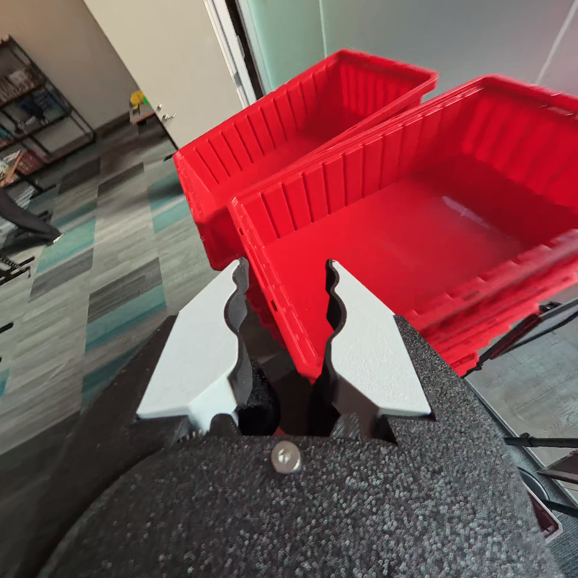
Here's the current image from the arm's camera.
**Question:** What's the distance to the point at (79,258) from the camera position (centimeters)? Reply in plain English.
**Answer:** The point at (79,258) lies at roughly 336.9 cm from the camera.

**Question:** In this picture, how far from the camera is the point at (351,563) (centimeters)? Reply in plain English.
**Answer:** The range from the camera to the point at (351,563) is 3.8 cm.

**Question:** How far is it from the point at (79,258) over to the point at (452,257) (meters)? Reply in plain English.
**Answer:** distance from the point at (79,258) to the point at (452,257) is roughly 4.382 m

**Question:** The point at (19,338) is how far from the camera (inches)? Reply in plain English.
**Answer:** The camera is separated from the point at (19,338) by 111.2 in.

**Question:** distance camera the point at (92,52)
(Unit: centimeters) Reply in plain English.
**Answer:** The point at (92,52) appears at a camera distance of 495.3 cm.

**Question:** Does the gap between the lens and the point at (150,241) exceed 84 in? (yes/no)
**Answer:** Yes

